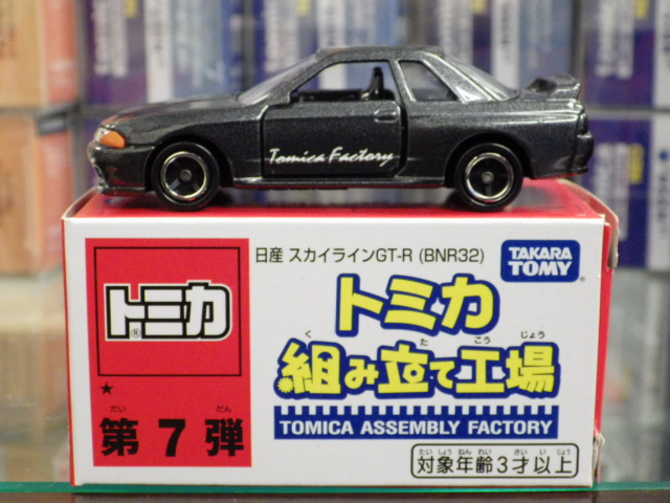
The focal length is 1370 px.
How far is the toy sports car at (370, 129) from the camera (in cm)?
21.6
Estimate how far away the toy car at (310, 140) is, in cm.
21.6
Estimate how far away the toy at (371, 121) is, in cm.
21.6
